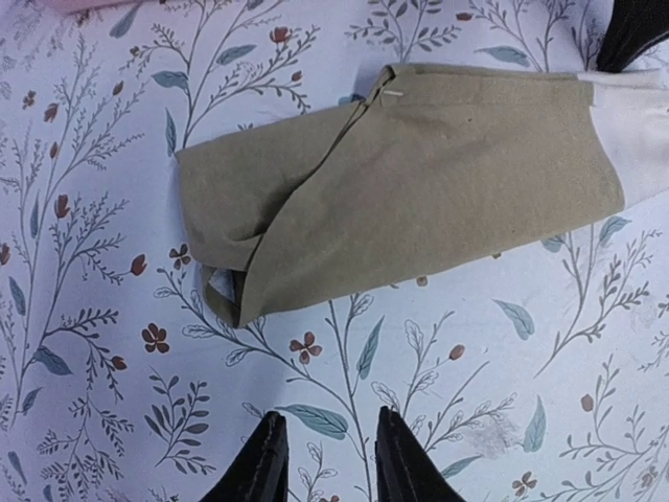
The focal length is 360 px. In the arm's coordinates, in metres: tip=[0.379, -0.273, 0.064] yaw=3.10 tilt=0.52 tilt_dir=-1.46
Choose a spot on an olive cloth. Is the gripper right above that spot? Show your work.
Olive cloth: at (461, 164)
Going straight down, the gripper lands at: (344, 370)
Error right in the image ≈ 0.052 m
Error up in the image ≈ 0.090 m
Image right, in the arm's axes = (cos(yaw), sin(yaw)) = (cos(3.10), sin(3.10)) = (-0.999, 0.042)
Image up, in the arm's axes = (-sin(yaw), cos(yaw)) = (-0.042, -0.999)
Move = error right * image right + error up * image up = 0.052 * (-0.999, 0.042) + 0.090 * (-0.042, -0.999) = (-0.056, -0.088) m
Target = tip + move = (0.379, -0.273) + (-0.056, -0.088) = (0.323, -0.361) m
Length of the move = sqrt((-0.056)^2 + (-0.088)^2) = 0.104 m
Lined up (within 0.02 m)? 0.104 >= 0.02, so no
